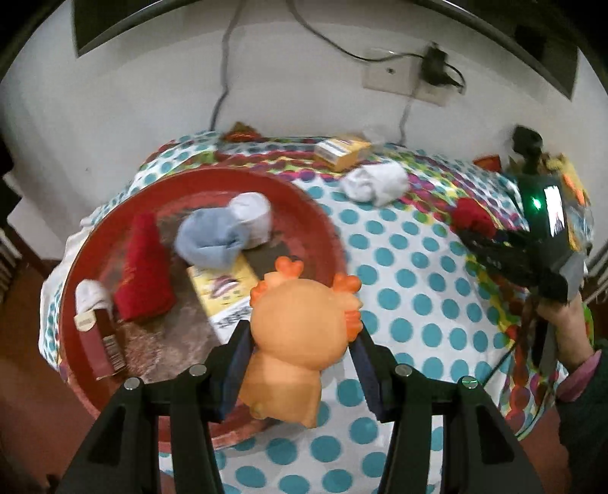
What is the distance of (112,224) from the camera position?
241 mm

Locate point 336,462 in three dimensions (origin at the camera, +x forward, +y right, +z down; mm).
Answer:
(131, 28, 157)

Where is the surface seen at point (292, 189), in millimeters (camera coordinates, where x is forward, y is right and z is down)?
(252, -8, -81)

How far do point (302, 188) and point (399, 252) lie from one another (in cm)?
15.7

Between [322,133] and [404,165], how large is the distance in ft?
0.553

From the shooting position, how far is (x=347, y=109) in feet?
1.173

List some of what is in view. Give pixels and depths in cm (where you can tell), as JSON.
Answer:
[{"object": "orange plush toy", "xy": [304, 334], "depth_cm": 9.6}, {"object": "white rolled sock", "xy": [253, 217], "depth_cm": 21.6}, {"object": "yellow box", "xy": [224, 293], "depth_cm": 18.4}, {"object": "red folded cloth", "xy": [144, 274], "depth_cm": 17.8}, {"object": "grey-blue rolled sock", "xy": [209, 243], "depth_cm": 17.3}, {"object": "dark red carton", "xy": [103, 342]}]

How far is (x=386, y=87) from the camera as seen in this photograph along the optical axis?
308 mm

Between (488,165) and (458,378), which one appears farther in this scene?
(488,165)

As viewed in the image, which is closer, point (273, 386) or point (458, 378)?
point (273, 386)

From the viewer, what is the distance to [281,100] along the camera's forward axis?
351 mm

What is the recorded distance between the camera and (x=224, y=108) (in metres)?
0.359

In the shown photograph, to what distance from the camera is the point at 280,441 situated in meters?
0.143

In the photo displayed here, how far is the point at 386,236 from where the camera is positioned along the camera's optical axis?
0.262 meters

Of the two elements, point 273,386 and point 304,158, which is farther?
point 304,158

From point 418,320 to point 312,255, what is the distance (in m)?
0.127

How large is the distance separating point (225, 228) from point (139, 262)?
3.58 inches

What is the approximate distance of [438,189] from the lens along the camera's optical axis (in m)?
0.327
